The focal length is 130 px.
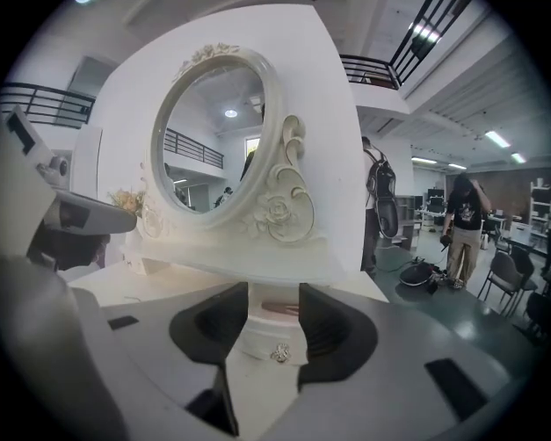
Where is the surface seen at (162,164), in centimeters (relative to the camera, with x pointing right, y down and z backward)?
(-44.6, -21.7, -40.0)

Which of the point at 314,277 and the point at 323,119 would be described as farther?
the point at 323,119

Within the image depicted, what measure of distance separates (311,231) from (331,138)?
0.24 metres

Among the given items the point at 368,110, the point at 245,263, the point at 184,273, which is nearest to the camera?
the point at 245,263

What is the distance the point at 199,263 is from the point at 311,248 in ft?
0.85

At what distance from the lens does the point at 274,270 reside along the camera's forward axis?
226mm

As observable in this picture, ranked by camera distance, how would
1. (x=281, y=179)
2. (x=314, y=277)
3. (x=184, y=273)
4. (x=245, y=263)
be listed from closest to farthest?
(x=314, y=277), (x=245, y=263), (x=281, y=179), (x=184, y=273)

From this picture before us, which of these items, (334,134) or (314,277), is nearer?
(314,277)

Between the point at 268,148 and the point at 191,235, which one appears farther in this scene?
the point at 191,235

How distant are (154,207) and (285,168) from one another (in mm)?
492

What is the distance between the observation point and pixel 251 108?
0.30 m

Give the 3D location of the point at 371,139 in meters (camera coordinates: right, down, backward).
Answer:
(2.234, -1.885, -2.375)

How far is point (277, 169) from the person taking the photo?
290 mm

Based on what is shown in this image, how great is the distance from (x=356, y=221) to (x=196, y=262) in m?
0.41

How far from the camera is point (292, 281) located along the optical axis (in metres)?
0.19

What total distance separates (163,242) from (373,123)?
11.559ft

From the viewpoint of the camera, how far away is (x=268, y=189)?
0.31m

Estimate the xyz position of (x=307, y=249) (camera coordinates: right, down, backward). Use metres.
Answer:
(0.077, 0.070, -0.314)

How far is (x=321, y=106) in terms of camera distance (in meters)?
0.27

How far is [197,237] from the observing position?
378 millimetres

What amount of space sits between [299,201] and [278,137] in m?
0.16

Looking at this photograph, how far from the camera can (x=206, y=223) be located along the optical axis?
1.125ft

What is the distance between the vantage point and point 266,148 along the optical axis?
284 millimetres
